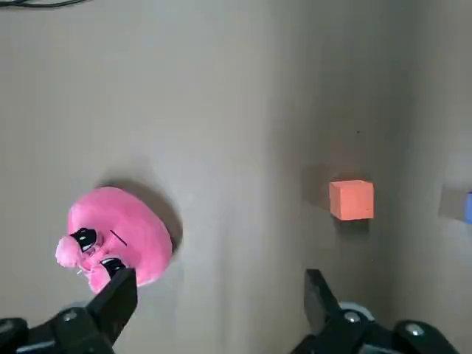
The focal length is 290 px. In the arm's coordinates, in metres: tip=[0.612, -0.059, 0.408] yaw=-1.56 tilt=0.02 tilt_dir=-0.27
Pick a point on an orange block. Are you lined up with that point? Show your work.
Orange block: at (351, 197)
Going straight down, the gripper lands at: (235, 184)
Error right in the picture ≈ 0.206 m
Error up in the picture ≈ -0.015 m
Picture right, in the arm's axes = (cos(yaw), sin(yaw)) = (cos(-1.56), sin(-1.56)) = (0.011, -1.000)
Picture up, in the arm's axes = (-sin(yaw), cos(yaw)) = (1.000, 0.011)
Move = error right × picture right + error up × picture up = 0.206 × (0.011, -1.000) + (-0.015) × (1.000, 0.011) = (-0.013, -0.206) m
New position = tip + move = (0.612, -0.059) + (-0.013, -0.206) = (0.599, -0.265) m
Distance to move = √((-0.013)² + (-0.206)²) = 0.206 m
Lined up (within 0.02 m)? 0.206 ≥ 0.02, so no
